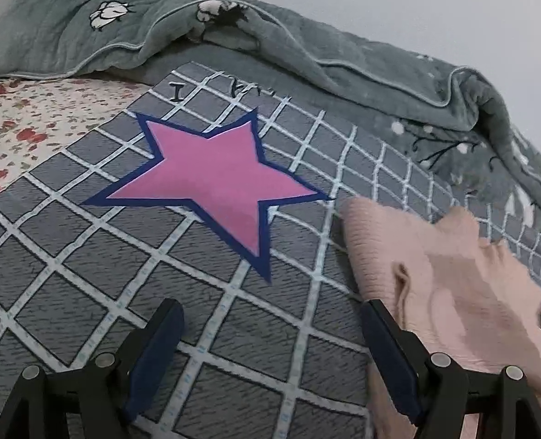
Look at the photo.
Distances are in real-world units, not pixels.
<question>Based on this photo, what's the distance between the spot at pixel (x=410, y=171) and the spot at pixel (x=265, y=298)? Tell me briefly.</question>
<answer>Somewhere around 10.8 in.</answer>
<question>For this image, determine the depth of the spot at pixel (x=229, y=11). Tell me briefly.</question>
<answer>Roughly 11.4 in.</answer>
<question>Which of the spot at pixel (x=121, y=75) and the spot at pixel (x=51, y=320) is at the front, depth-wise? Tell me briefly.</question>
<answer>The spot at pixel (x=51, y=320) is closer to the camera.</answer>
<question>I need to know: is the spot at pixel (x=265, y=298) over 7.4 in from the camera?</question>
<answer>no</answer>
